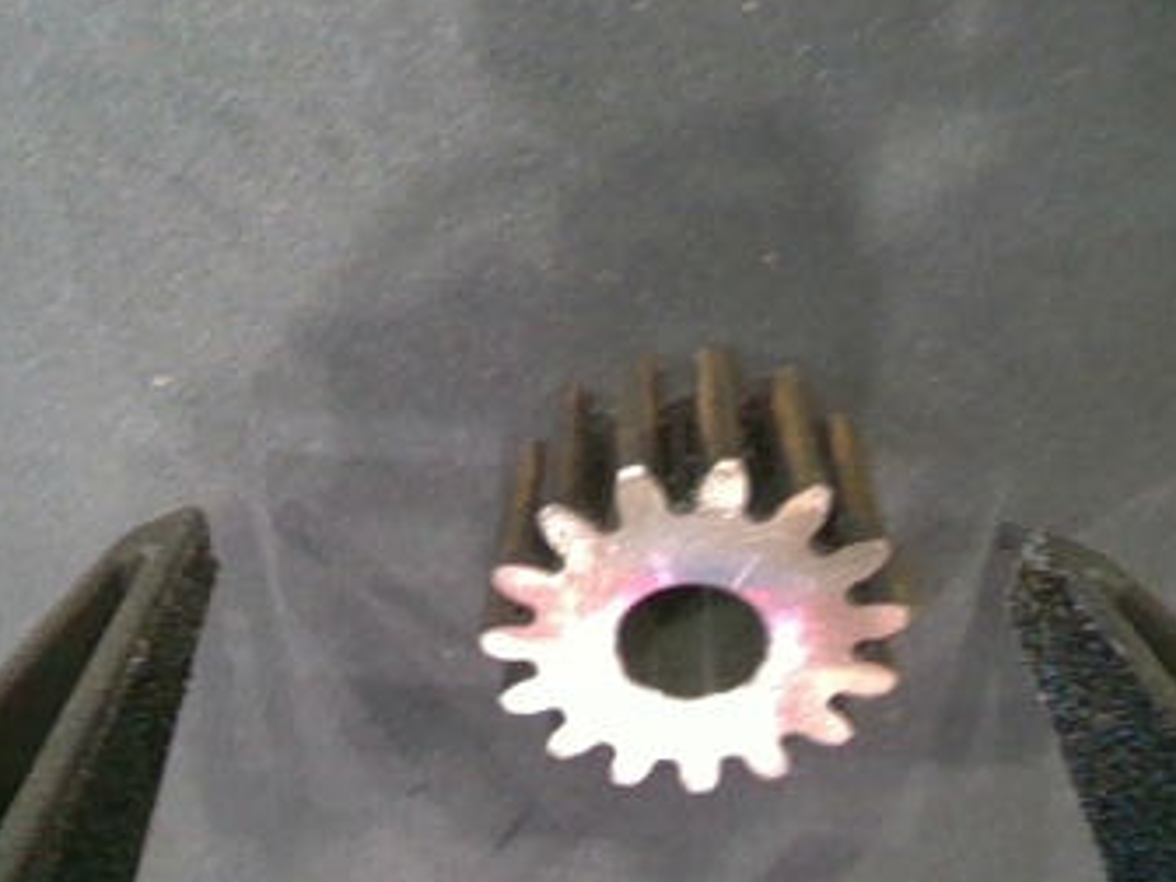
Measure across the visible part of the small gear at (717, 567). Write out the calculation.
Real size ≈ 3.9 cm
Edge pixels: (480, 643), (877, 516)
Size in pixels = sqrt((877 - 480)^2 + (643 - 516)^2) = 417 px
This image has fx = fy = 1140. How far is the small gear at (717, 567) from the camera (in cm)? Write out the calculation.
Depth = focal length * real size / size in pixels = 1140 * 3.9 / 417 = 10.7 cm
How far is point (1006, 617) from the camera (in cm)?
13.9
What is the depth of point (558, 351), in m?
0.122
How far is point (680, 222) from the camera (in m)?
0.113
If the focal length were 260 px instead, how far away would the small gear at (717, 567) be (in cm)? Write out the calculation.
Depth = focal length * real size / size in pixels = 260 * 3.9 / 417 = 2.4 cm
